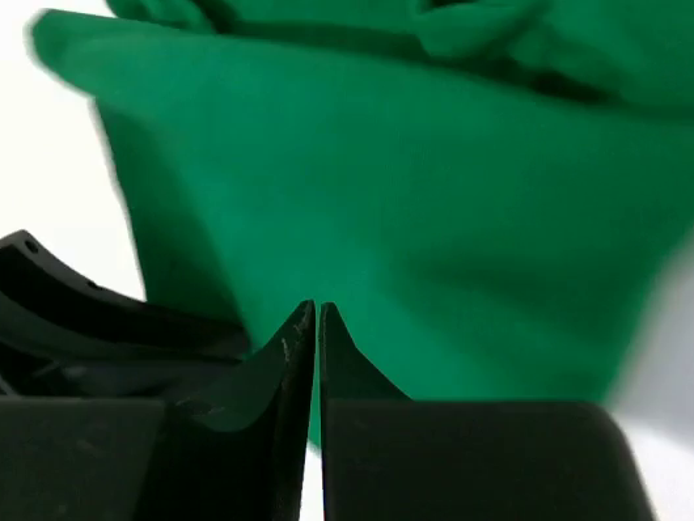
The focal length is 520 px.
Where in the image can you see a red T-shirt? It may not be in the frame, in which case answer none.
none
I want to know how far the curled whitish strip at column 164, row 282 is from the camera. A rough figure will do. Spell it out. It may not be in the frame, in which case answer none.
none
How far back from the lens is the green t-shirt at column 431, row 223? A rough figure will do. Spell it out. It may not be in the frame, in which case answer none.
One hundred fifty-five millimetres
